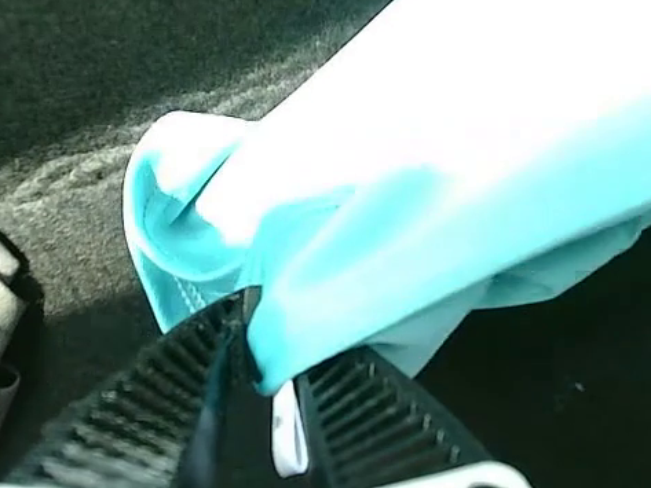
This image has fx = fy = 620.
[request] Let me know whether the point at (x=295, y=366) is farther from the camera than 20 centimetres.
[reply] no
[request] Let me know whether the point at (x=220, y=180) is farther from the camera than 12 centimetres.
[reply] yes
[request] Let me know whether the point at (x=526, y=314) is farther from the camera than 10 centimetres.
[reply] yes
